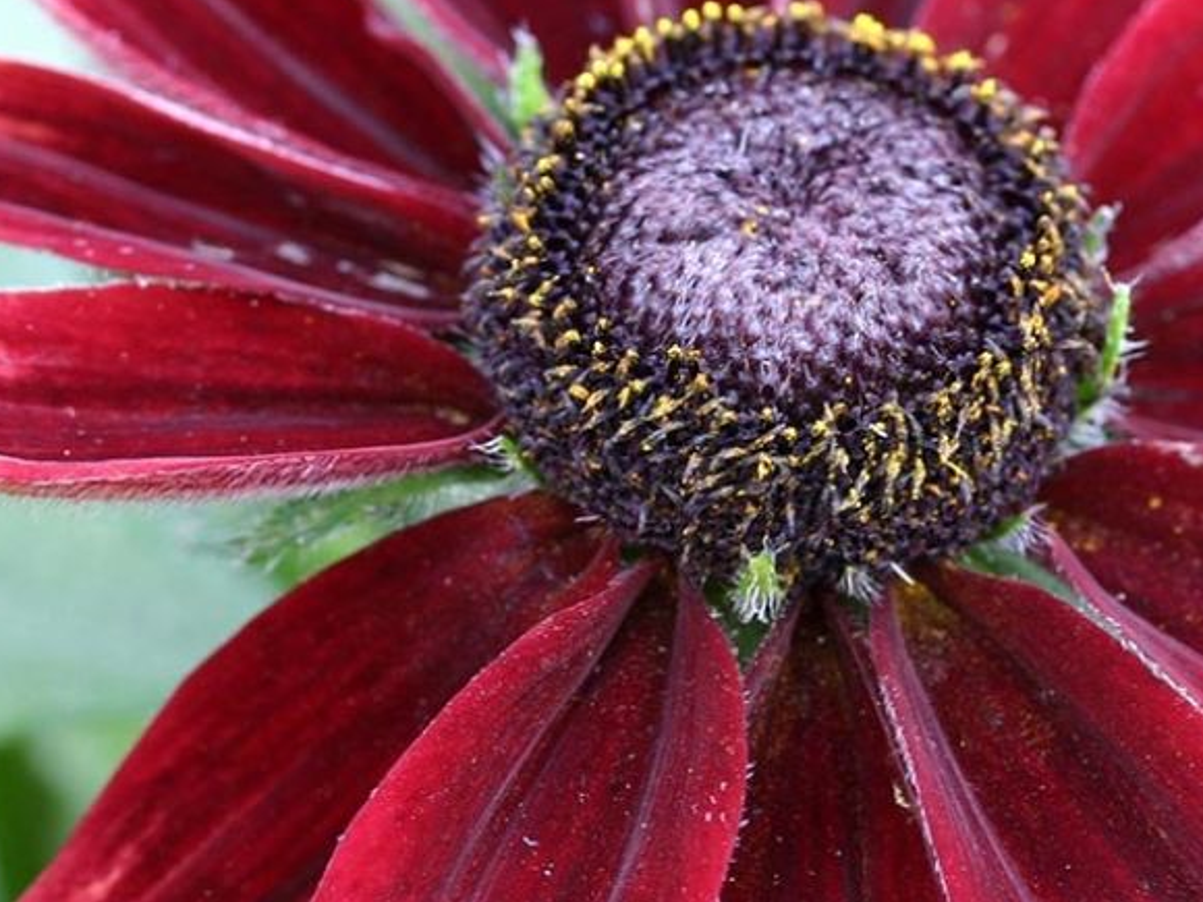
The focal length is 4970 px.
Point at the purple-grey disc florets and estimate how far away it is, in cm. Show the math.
Position in the image: (791, 297)
Endpoints: (480, 247), (1098, 343)
Apparent span = √((1098 - 480)² + (343 - 247)²) = 625 px
Real span ≈ 2.0 cm
Depth = focal length × real span / apparent span = 4970 × 2.0 / 625 = 15.9 cm
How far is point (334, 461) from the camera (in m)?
0.15
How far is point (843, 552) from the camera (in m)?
0.16
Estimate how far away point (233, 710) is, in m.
0.15
